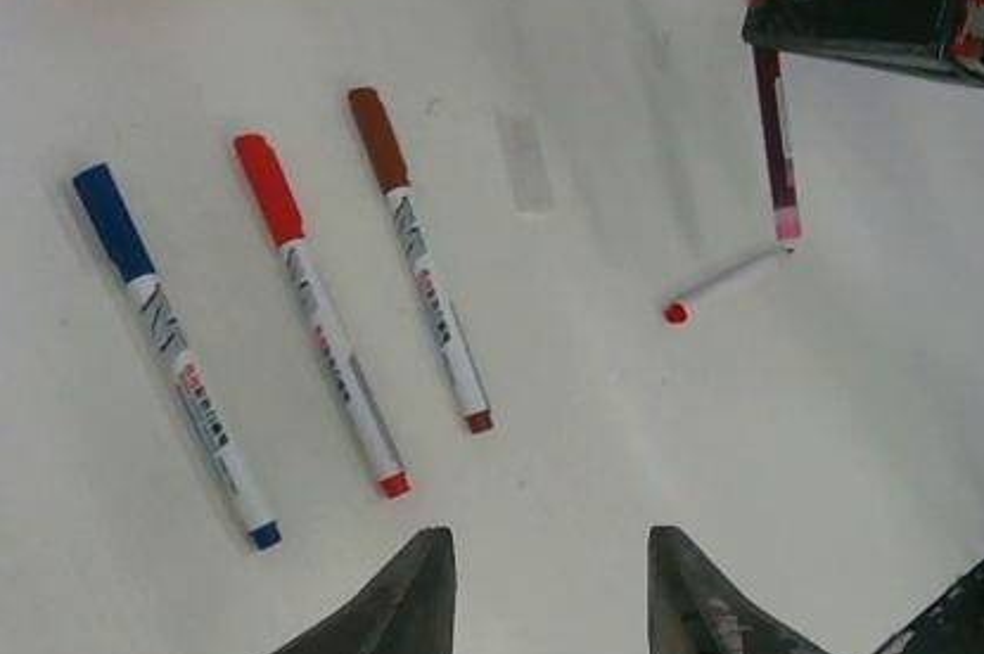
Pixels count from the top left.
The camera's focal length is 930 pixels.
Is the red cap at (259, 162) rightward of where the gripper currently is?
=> No.
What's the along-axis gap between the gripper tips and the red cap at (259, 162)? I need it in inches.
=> 8.0 in.
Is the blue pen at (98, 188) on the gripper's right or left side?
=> Left.
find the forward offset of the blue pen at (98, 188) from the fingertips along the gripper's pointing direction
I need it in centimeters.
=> 17.2 cm.
